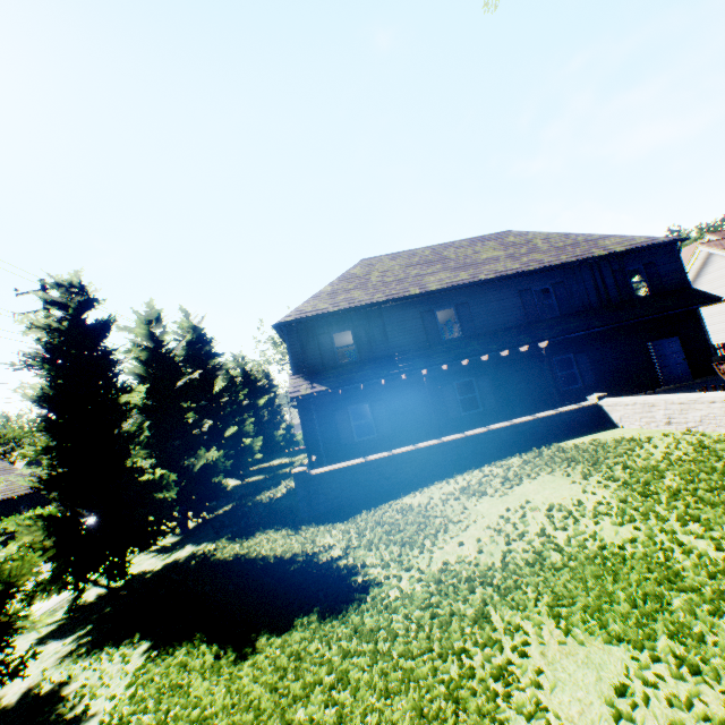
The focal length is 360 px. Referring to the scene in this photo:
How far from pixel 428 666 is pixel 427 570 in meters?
1.98

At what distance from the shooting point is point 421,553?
658 centimetres

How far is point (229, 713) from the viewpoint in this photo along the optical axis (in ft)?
13.9

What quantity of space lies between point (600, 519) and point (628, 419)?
671cm

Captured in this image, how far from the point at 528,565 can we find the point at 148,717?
5.44 meters

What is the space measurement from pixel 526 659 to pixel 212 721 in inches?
144

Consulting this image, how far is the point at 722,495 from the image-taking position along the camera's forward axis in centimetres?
520

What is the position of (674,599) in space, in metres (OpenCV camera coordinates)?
(3.12, 2.37, 3.62)

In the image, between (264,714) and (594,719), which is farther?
(264,714)

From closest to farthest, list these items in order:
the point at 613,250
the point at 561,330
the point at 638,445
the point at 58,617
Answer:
the point at 638,445
the point at 58,617
the point at 561,330
the point at 613,250

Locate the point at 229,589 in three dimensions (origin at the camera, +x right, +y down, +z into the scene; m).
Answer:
(-3.02, 5.15, 8.22)

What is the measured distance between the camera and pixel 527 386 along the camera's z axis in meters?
17.0

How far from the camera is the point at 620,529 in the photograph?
523cm

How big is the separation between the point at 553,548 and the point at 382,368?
11079mm

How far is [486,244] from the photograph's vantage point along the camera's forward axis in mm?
21906

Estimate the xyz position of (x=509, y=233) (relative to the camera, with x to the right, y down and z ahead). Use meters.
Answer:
(9.32, -8.17, 23.03)

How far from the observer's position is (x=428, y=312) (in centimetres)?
1717

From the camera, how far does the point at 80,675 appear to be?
702 cm

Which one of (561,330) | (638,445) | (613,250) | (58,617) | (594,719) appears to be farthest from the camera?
(613,250)

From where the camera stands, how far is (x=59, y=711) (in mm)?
6016

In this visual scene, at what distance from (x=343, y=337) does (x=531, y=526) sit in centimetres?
1661

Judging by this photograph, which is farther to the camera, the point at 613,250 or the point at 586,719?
the point at 613,250

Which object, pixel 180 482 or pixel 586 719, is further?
pixel 180 482
